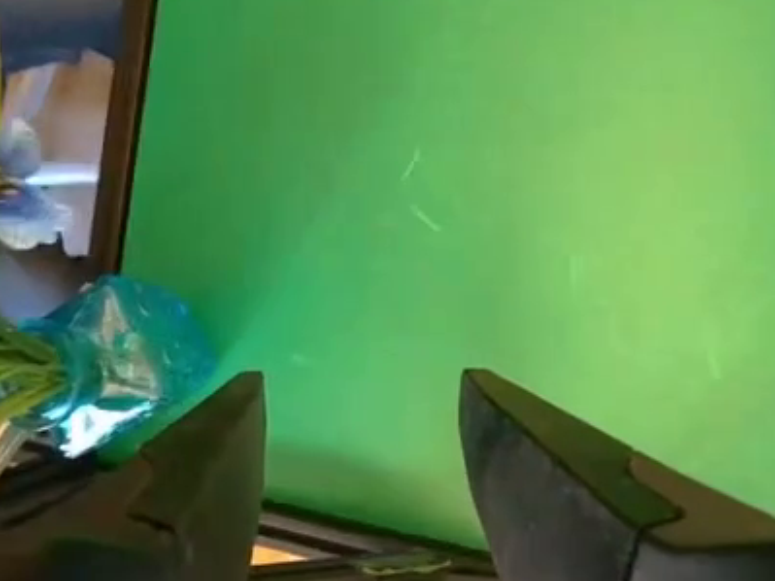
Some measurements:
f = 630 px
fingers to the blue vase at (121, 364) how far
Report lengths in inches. approx 7.3 in
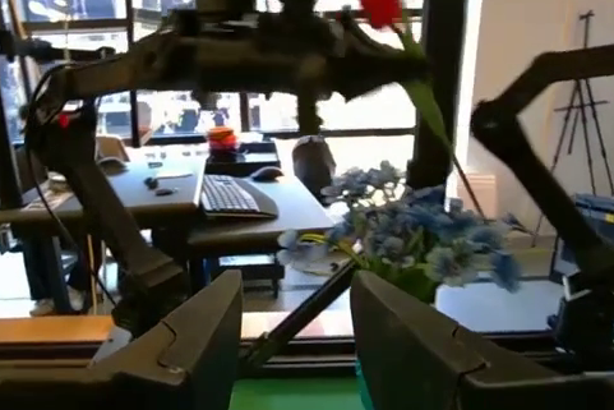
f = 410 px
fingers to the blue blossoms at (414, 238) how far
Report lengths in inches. approx 10.8 in
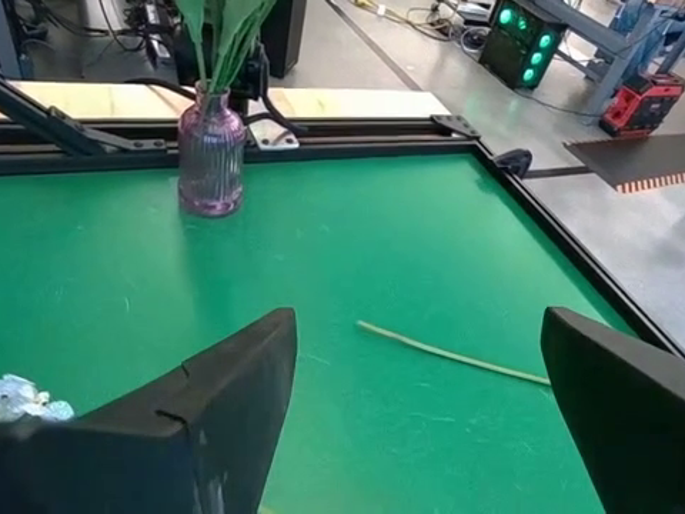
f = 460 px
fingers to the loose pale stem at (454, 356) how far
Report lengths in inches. approx 13.0 in
